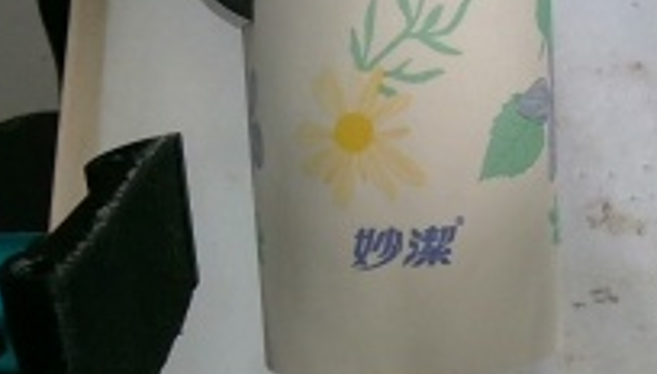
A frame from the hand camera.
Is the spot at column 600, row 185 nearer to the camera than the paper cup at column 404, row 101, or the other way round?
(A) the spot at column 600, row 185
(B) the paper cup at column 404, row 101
B
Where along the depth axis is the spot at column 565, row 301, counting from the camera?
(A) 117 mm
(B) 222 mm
B
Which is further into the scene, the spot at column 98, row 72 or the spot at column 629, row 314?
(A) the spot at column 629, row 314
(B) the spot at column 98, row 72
B
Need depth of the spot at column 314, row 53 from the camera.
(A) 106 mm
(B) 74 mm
A
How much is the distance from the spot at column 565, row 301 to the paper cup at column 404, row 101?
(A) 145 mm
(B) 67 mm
A
